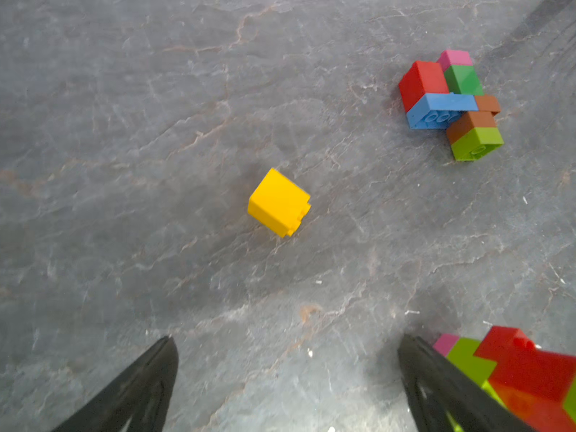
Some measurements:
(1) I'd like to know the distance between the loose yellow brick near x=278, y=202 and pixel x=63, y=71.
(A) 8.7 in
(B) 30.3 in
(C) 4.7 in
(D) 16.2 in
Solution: A
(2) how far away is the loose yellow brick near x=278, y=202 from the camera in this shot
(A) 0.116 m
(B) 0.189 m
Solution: B
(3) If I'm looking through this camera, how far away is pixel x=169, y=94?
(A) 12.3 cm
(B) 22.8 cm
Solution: B
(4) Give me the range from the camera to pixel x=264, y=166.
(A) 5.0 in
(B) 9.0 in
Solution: B
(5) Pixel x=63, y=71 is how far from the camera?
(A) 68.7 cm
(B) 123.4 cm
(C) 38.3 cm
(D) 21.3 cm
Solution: D
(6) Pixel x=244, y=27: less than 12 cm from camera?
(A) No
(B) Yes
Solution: A
